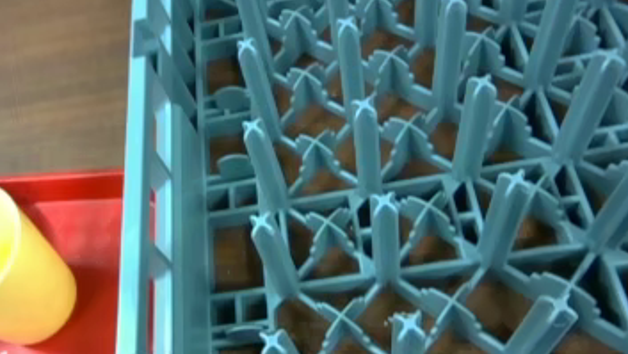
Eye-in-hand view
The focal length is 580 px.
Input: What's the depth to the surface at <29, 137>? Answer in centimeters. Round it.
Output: Roughly 42 cm.
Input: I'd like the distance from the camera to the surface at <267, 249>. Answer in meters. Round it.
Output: That's 0.26 m.
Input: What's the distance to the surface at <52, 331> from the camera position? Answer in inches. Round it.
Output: It's roughly 13 in from the lens.
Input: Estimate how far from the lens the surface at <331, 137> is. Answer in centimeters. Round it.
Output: 35 cm or so.
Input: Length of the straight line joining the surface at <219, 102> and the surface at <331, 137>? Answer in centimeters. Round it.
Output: My estimate is 8 cm.
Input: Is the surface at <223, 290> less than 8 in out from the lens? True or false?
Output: False
